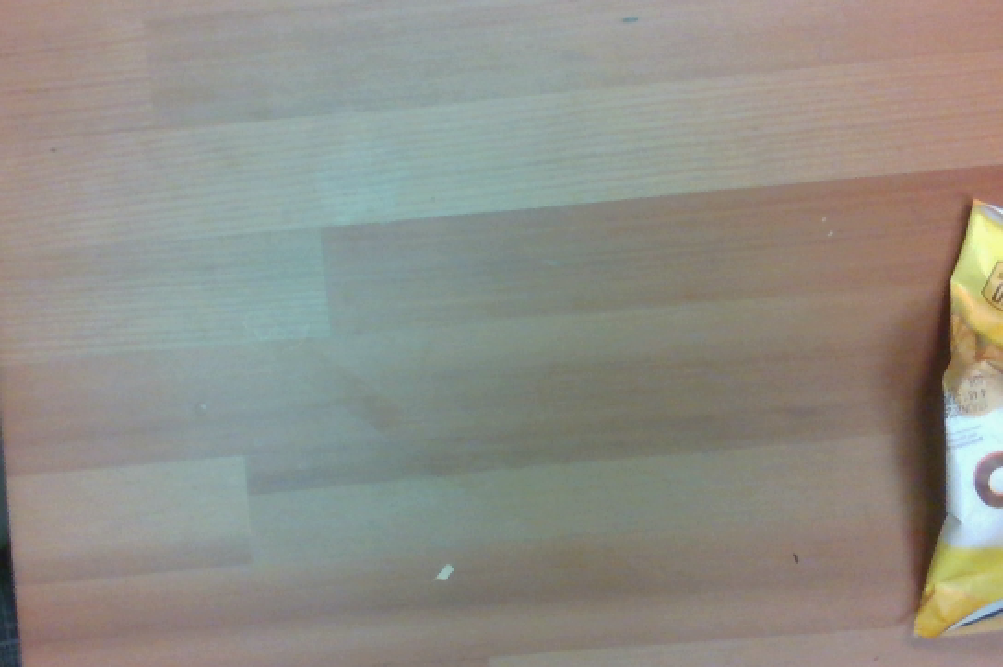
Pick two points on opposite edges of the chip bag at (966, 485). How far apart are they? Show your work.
True span ~ 15.5 cm
Edge pixels: (966, 225), (966, 632)
Span in pixels = 632 - 225 = 407 px
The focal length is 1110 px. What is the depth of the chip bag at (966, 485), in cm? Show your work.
Distance from the camera = focal length * true span / span in pixels = 1110 * 15.5 / 407 = 42.3 cm
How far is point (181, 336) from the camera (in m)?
0.437
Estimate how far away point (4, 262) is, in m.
0.438
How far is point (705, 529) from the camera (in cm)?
43.4
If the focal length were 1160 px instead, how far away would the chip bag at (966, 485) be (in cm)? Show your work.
Distance from the camera = focal length * true span / span in pixels = 1160 * 15.5 / 407 = 44.2 cm
